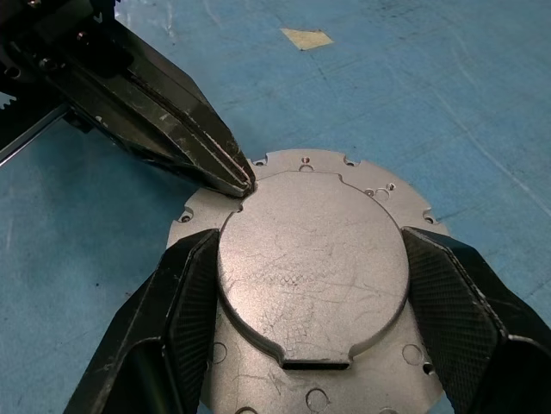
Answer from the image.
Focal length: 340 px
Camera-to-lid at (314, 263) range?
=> Estimated at 9.1 cm.
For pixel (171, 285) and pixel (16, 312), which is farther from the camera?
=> Pixel (16, 312) is the more distant one.
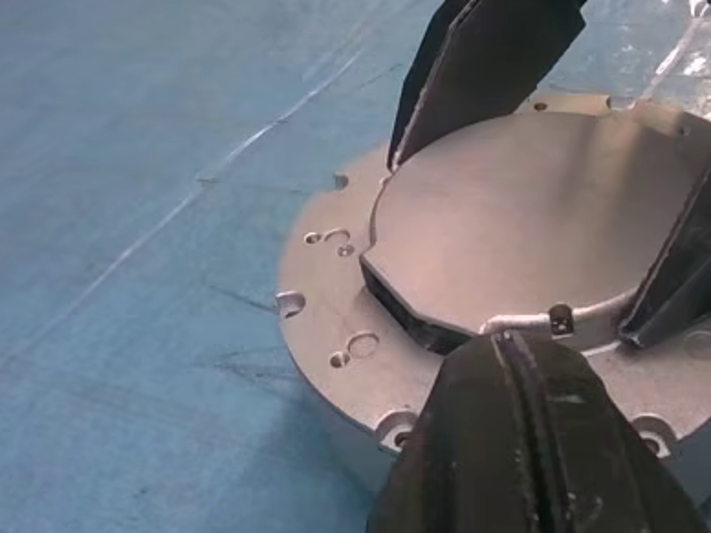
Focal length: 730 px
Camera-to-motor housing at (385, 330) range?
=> Estimated at 11.7 cm.
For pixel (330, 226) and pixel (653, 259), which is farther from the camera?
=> Pixel (330, 226) is the more distant one.
